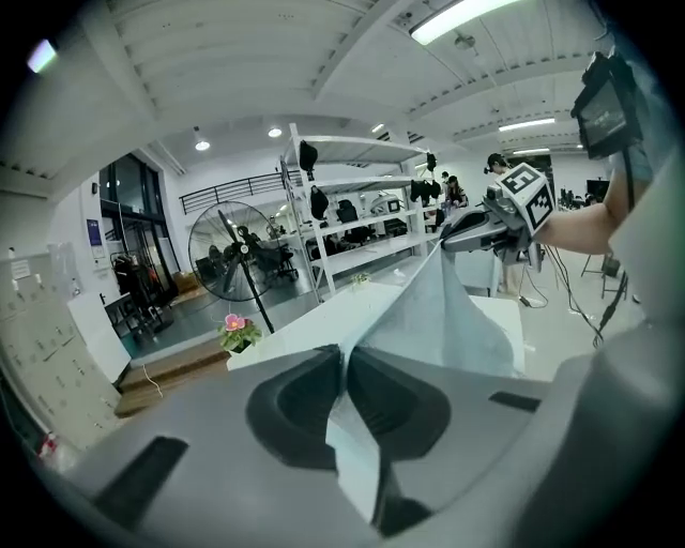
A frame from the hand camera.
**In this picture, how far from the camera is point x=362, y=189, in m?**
Maybe 2.070 m.

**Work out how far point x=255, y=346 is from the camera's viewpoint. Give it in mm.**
414 mm, roughly.

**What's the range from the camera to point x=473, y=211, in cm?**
Its depth is about 22.5 cm.

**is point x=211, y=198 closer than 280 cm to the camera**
No

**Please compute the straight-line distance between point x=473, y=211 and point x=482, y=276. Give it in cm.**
Approximately 167.9 cm.

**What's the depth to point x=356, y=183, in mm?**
Roughly 1537 mm from the viewpoint.

